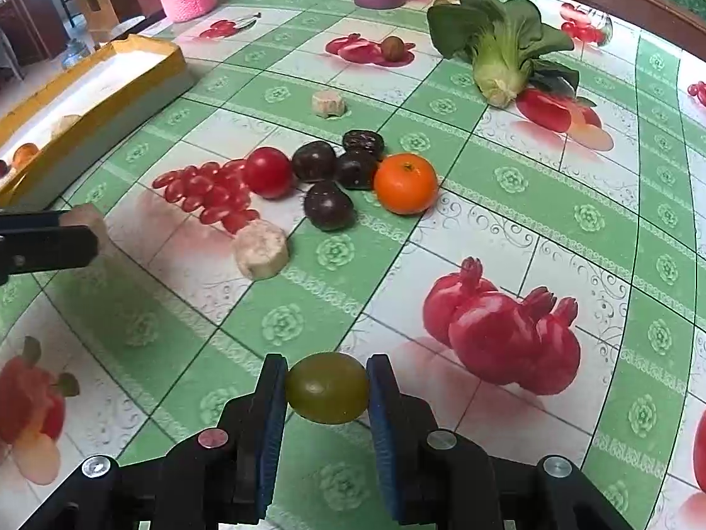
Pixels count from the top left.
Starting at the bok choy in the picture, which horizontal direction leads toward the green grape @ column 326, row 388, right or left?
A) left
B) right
A
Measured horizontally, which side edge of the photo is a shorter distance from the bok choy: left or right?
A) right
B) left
A
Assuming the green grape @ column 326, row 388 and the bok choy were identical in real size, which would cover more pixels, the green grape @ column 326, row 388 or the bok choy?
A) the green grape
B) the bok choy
A
